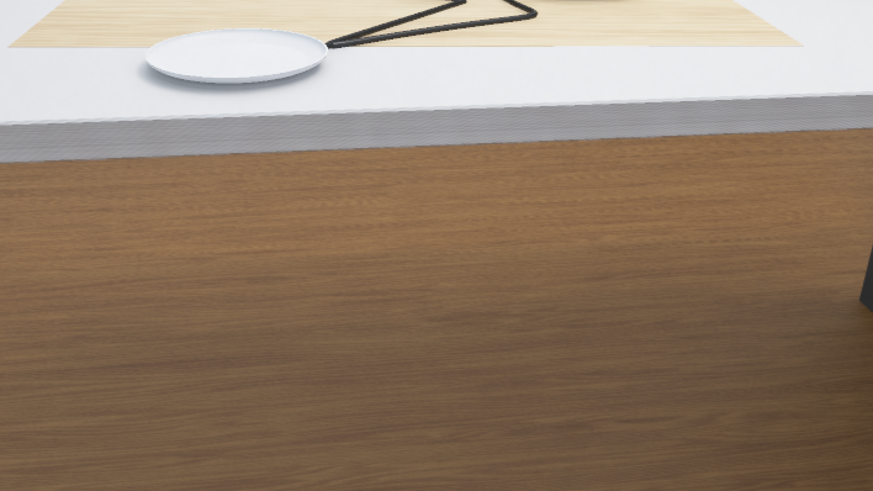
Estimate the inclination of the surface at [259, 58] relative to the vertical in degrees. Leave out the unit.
90
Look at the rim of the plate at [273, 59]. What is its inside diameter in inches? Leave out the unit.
5.3
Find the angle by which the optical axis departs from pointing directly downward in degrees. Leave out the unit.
63
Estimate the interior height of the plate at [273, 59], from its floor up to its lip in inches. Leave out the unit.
0.3
